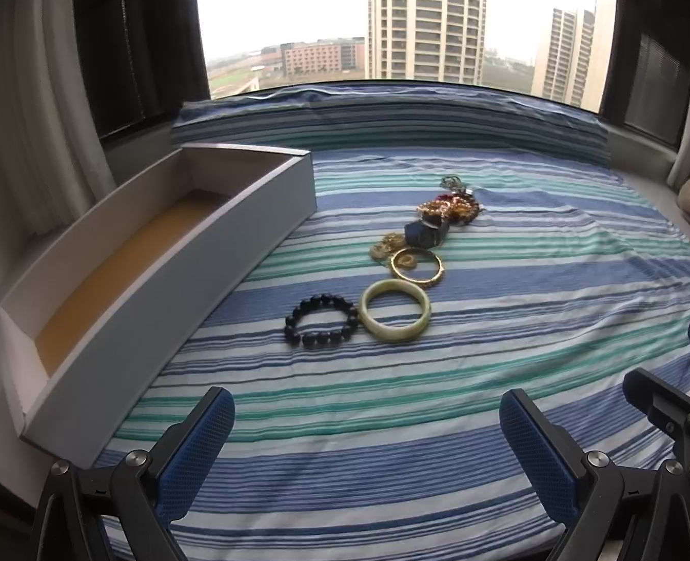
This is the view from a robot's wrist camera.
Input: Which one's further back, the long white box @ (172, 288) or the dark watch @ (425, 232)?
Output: dark watch
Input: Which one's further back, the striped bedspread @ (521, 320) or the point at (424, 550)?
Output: striped bedspread @ (521, 320)
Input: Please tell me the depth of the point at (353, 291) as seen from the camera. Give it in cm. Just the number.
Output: 36.5
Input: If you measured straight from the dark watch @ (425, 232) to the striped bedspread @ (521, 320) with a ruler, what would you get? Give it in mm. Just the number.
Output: 163
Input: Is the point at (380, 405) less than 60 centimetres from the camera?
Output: yes
